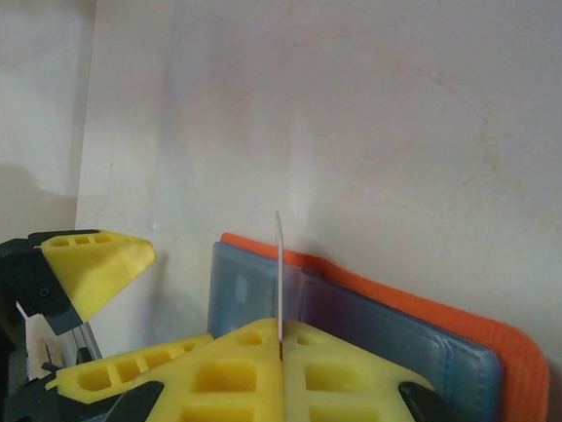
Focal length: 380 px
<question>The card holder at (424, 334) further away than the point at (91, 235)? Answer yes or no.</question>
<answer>no</answer>
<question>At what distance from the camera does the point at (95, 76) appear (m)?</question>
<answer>That's 0.514 m.</answer>
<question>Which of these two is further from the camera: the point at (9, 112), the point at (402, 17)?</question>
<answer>The point at (9, 112) is the more distant one.</answer>
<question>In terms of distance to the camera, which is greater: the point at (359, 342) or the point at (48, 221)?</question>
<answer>The point at (48, 221) is more distant.</answer>
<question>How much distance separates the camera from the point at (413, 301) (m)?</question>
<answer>Maybe 0.103 m.</answer>
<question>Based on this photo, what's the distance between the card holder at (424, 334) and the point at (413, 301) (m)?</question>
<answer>Estimated: 0.012 m.</answer>
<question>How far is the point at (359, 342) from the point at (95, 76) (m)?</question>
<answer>Estimated: 0.538 m.</answer>
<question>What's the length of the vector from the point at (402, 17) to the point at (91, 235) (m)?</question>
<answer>~0.214 m</answer>
